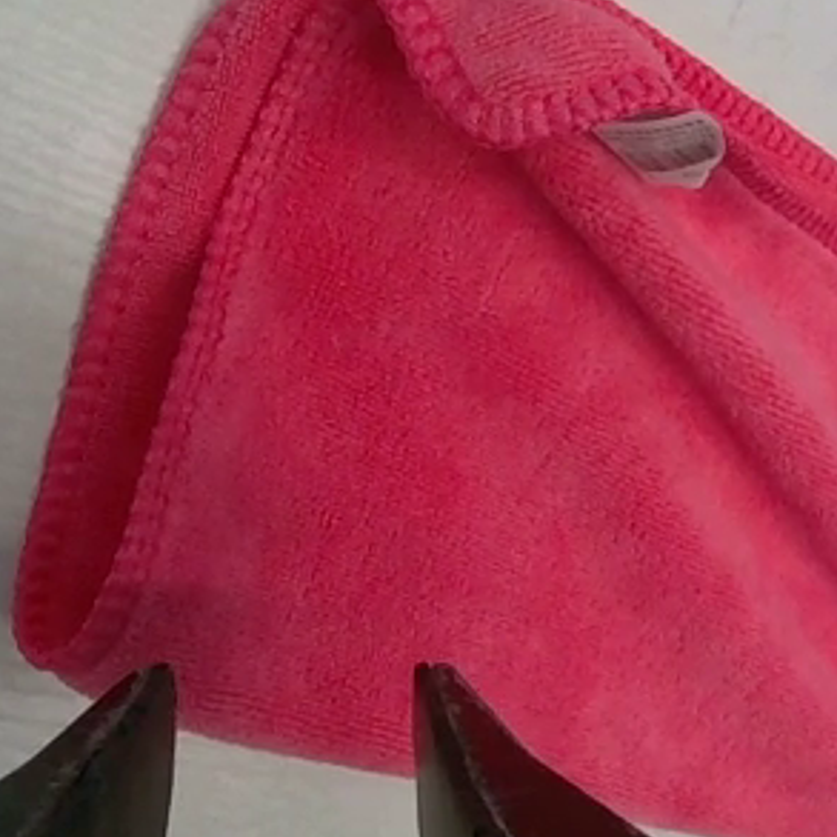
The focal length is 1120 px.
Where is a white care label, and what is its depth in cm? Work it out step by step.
Pixel: (672, 149)
Opposite edges: (612, 149), (724, 149)
Size in pixels = 724 - 612 = 112 px
Actual size ≈ 1.7 cm
Depth = focal length * actual size / size in pixels = 1120 * 1.7 / 112 = 17.0 cm
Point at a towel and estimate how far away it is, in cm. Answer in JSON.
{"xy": [501, 358], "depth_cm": 19.1}
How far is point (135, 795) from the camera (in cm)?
12.2
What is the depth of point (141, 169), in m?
0.164
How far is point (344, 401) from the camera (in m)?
0.183
